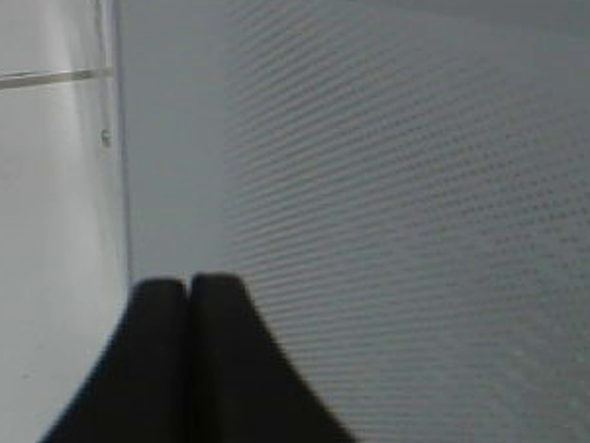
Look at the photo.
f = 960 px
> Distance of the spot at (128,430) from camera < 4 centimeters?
no
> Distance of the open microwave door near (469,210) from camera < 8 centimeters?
no
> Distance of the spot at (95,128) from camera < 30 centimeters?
no
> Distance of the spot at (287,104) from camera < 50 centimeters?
yes
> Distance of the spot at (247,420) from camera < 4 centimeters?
no
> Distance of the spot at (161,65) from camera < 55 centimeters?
yes
